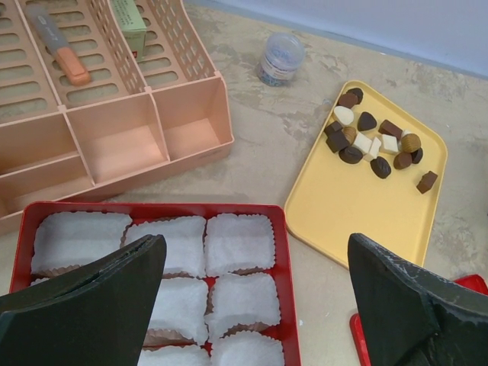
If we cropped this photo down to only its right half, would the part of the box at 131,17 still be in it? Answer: no
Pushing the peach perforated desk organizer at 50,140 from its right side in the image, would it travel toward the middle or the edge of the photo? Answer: the edge
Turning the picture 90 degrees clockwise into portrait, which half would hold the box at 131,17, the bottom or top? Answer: top
